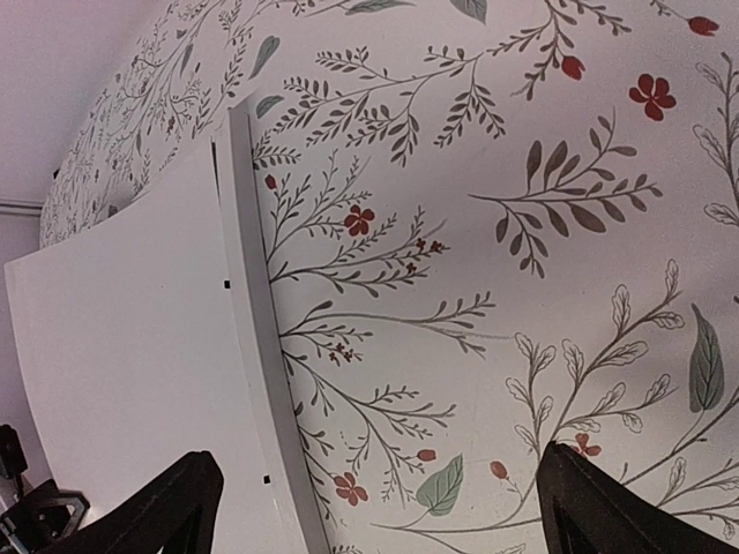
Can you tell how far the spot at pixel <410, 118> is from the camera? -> ~15.5 cm
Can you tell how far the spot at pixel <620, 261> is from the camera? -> ~11.0 cm
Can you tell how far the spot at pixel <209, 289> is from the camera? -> ~22.5 cm
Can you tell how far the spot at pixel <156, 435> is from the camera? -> ~25.6 cm
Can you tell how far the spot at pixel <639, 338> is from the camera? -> ~10.6 cm
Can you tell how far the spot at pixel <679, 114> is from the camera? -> ~9.6 cm
